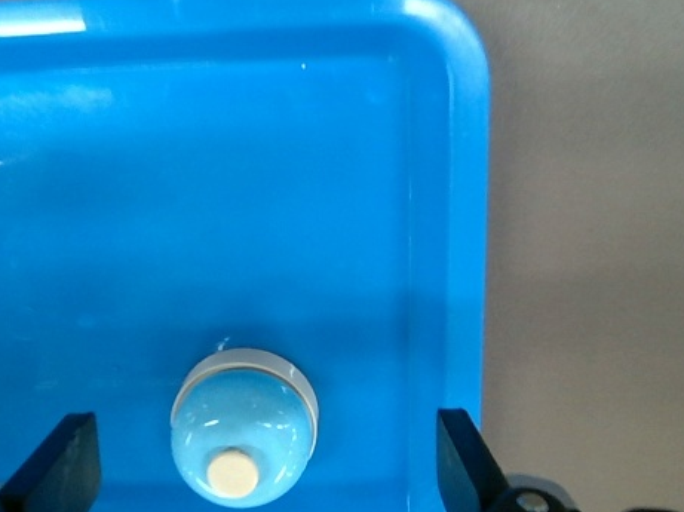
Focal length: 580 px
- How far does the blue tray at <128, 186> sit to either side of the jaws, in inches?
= left by 2.4
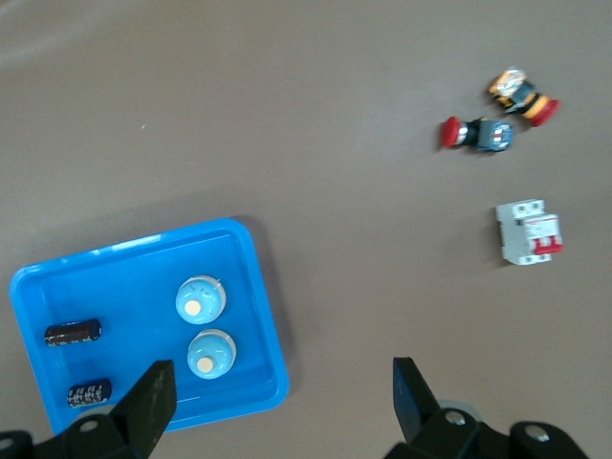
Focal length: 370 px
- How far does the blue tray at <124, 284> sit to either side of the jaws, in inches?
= left by 9.4
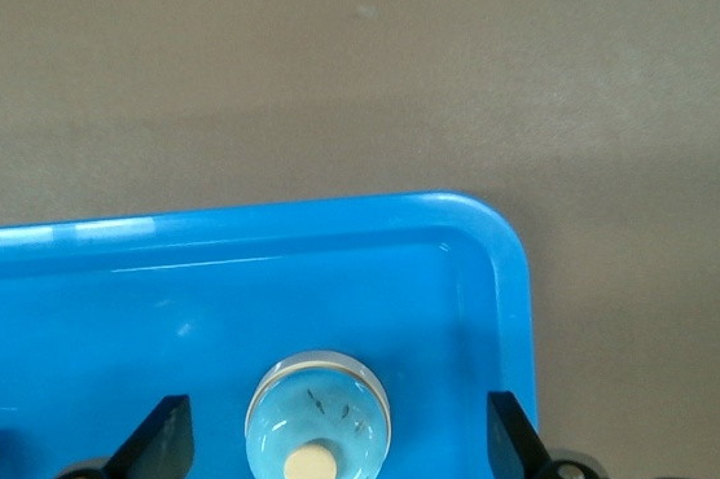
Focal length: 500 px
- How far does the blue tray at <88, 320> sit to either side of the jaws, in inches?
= left by 4.6
